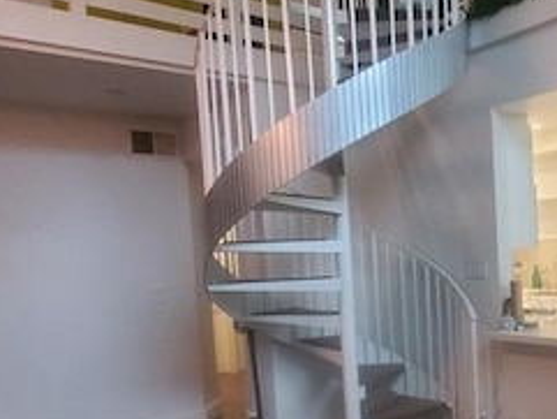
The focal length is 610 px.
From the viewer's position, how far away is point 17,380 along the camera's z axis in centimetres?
458

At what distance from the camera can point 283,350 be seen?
4.15 meters

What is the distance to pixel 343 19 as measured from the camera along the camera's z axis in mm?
3554

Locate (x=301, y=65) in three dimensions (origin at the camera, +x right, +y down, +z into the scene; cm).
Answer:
(20, -96, 425)

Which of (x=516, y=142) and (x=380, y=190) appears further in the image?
(x=380, y=190)

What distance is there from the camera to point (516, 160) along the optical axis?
3.50m

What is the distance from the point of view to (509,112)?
3477mm

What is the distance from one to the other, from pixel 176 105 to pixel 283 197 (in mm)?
1931

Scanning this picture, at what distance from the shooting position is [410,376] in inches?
154

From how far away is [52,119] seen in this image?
4.85 m

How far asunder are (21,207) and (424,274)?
9.44 ft

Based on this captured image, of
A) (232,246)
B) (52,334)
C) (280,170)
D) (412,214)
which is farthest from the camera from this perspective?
(52,334)

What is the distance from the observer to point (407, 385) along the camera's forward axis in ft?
12.8

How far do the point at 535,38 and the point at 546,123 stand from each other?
114 centimetres

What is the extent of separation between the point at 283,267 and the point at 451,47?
6.20 feet

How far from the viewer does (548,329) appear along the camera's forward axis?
3186 mm

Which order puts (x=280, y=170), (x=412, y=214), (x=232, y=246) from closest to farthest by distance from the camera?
1. (x=280, y=170)
2. (x=232, y=246)
3. (x=412, y=214)

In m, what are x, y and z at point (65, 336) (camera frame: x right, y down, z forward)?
(-1.50, 0.95, 4.77)

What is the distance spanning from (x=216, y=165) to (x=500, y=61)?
173 cm

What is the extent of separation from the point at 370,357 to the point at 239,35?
87.8 inches

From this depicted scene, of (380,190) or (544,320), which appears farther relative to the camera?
(380,190)

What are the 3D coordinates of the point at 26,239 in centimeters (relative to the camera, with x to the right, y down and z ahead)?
(-171, 24, 472)

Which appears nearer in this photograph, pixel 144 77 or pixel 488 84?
pixel 488 84
